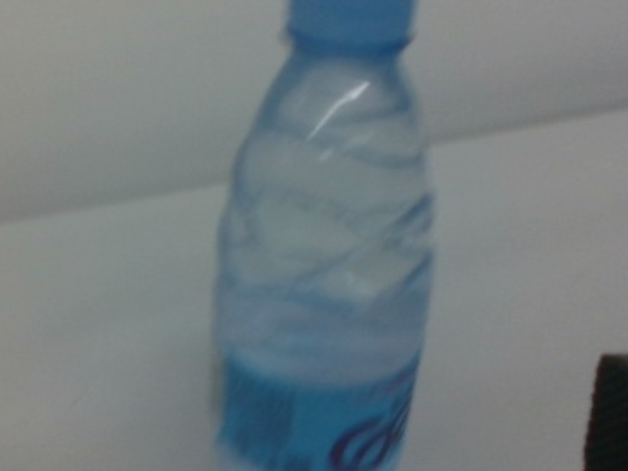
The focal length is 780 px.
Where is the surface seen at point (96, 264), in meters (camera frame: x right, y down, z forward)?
(-0.110, 0.014, 0.389)

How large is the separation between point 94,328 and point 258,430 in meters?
0.132

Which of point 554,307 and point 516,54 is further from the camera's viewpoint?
point 516,54

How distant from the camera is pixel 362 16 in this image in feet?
0.621

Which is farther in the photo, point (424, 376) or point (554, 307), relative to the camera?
point (554, 307)

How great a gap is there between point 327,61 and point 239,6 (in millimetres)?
275

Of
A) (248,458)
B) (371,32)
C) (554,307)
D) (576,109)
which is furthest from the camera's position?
(576,109)

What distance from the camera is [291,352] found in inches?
8.82

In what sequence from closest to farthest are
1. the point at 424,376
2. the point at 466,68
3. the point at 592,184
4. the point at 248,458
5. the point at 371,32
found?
the point at 371,32 → the point at 248,458 → the point at 424,376 → the point at 592,184 → the point at 466,68

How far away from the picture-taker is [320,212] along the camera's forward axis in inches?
8.13

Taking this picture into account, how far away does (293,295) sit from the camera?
0.217m

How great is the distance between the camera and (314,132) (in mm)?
202

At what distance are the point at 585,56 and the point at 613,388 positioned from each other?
20.49 inches

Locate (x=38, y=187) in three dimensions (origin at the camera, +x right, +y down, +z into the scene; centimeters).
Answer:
(-16.2, -2.8, 45.0)

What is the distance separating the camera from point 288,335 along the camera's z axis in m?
0.222

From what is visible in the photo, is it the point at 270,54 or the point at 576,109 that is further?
the point at 576,109

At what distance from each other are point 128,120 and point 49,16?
75 millimetres

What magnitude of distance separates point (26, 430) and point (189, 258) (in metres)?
0.130

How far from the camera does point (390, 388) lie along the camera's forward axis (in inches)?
9.45

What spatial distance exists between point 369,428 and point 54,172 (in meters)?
0.285

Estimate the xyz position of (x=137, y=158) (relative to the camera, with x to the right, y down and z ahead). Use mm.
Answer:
(-107, -47, 469)

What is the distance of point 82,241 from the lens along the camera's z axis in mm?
406

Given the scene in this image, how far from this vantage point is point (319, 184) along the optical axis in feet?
0.671
